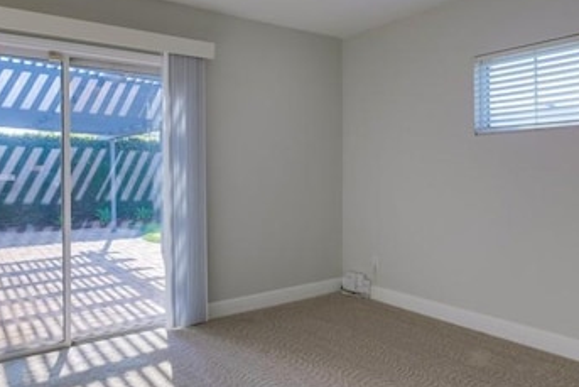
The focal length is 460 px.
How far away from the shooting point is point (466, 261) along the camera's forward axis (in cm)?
361

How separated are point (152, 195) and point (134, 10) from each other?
139 cm

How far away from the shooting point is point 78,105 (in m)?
3.19

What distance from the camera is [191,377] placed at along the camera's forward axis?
2742 mm

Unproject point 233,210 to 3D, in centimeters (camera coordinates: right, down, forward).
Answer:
(-48, 14, 393)

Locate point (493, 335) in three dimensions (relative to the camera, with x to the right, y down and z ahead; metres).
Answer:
(1.46, 1.01, 3.42)

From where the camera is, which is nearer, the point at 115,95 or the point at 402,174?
the point at 115,95

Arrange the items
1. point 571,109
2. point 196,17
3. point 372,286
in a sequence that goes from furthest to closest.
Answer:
point 372,286, point 196,17, point 571,109

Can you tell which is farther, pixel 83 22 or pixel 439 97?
pixel 439 97

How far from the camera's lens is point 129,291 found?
3.74 m

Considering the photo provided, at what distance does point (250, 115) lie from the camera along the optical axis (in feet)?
13.1

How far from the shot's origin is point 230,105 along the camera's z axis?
3857 mm

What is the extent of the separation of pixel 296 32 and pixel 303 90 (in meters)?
0.53

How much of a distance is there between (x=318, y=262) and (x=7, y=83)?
2970 mm

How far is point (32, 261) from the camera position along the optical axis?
3.09 m

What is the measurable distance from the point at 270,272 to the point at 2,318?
6.82 ft

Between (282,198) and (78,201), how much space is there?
1740mm

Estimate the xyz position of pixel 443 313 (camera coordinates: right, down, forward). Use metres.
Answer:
(1.22, 0.95, 3.78)

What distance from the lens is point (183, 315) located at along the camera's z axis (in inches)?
141

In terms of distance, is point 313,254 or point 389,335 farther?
point 313,254

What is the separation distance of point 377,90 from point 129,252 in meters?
2.58

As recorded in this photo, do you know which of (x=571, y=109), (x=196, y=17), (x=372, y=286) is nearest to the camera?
(x=571, y=109)

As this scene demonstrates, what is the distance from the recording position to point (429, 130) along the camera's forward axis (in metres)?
3.81
